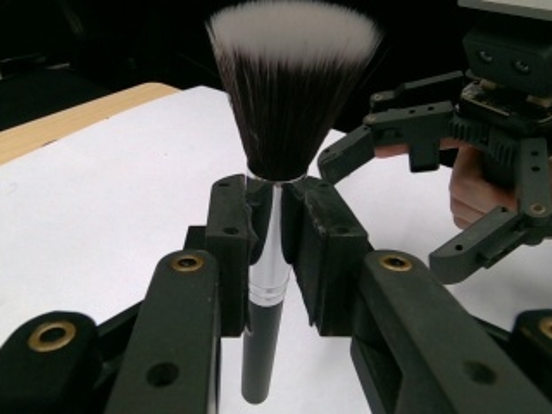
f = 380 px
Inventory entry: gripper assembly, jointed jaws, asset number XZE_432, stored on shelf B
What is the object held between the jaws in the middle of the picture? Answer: A makeup brush
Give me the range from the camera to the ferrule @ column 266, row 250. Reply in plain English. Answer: From the lens, the ferrule @ column 266, row 250 is about 10.4 cm away.
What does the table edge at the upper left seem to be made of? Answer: Wood
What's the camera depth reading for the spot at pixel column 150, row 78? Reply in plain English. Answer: The spot at pixel column 150, row 78 sits 100.1 cm from the camera.
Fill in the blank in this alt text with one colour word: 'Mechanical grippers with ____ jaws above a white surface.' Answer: Black
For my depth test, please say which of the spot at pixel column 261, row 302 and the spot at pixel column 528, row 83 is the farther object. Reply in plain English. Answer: Between the spot at pixel column 528, row 83 and the spot at pixel column 261, row 302, the one that lies farther from the camera is the spot at pixel column 528, row 83.
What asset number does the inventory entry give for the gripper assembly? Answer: XZE_432
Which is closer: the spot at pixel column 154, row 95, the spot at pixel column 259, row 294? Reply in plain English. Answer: Of the two, the spot at pixel column 154, row 95 and the spot at pixel column 259, row 294, the one nearest the camera is the spot at pixel column 259, row 294.
